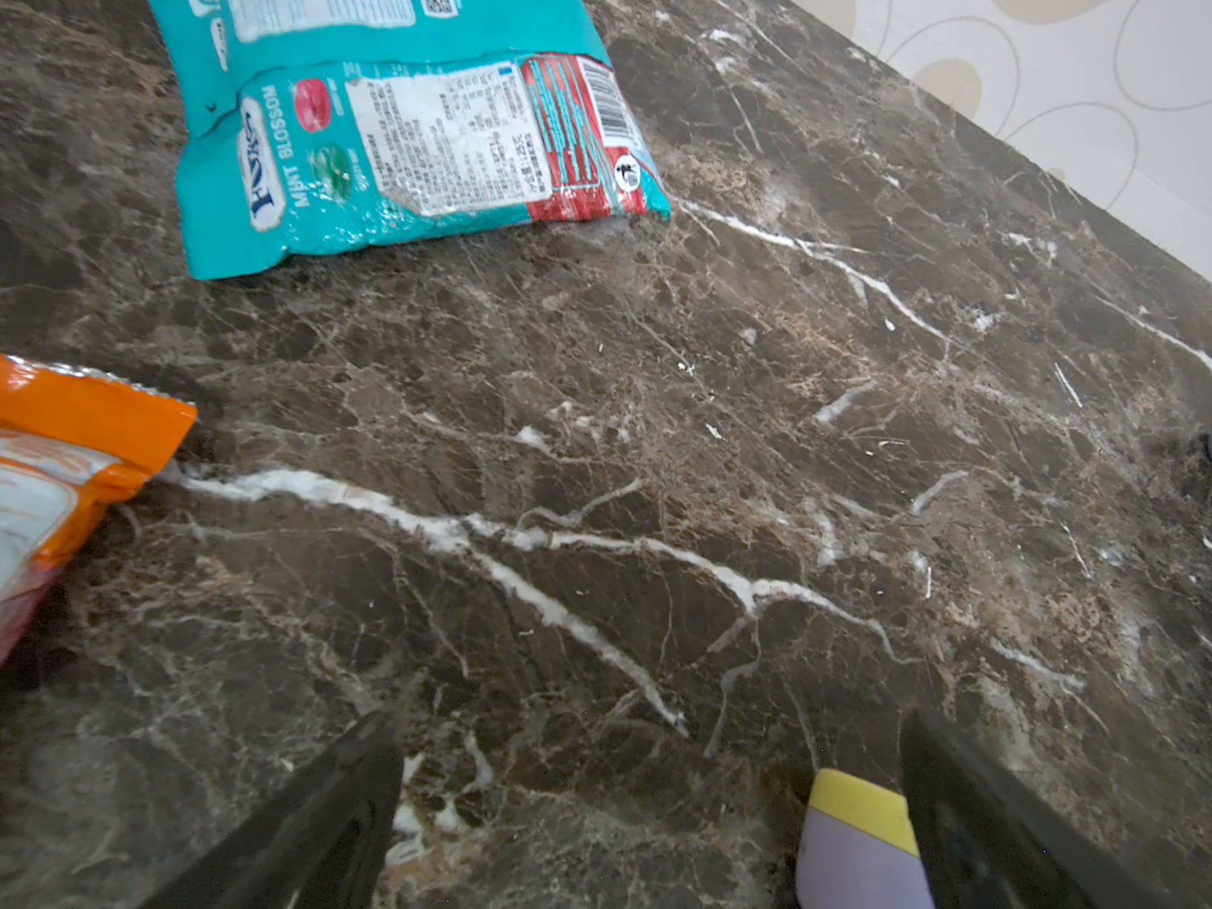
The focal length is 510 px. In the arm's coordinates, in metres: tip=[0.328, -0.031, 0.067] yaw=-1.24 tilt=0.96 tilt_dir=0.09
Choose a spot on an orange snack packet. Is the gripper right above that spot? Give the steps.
Orange snack packet: at (48, 440)
Going straight down, the gripper lands at: (583, 731)
Gap right in the picture: about -0.133 m
Gap up in the picture: about 0.057 m
Picture right, in the arm's axes = (cos(yaw), sin(yaw)) = (cos(-1.24), sin(-1.24)) = (0.325, -0.946)
Picture up, in the arm's axes = (-sin(yaw), cos(yaw)) = (0.946, 0.325)
Move = gap right * picture right + gap up * picture up = -0.133 * (0.325, -0.946) + 0.057 * (0.946, 0.325) = (0.011, 0.144) m
Target = tip + move = (0.328, -0.031) + (0.011, 0.144) = (0.339, 0.113) m
Length of the move = sqrt(0.011^2 + 0.144^2) = 0.144 m
Lined up (within 0.02 m)? 0.144 >= 0.02, so no
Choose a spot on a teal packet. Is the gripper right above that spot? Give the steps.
Teal packet: at (381, 121)
Going straight down, the gripper lands at: (583, 731)
Gap right in the picture: about -0.085 m
Gap up in the picture: about 0.173 m
Picture right, in the arm's axes = (cos(yaw), sin(yaw)) = (cos(-1.24), sin(-1.24)) = (0.325, -0.946)
Picture up, in the arm's axes = (-sin(yaw), cos(yaw)) = (0.946, 0.325)
Move = gap right * picture right + gap up * picture up = -0.085 * (0.325, -0.946) + 0.173 * (0.946, 0.325) = (0.136, 0.137) m
Target = tip + move = (0.328, -0.031) + (0.136, 0.137) = (0.464, 0.106) m
Length of the move = sqrt(0.136^2 + 0.137^2) = 0.193 m
Lined up (within 0.02 m)? 0.193 >= 0.02, so no
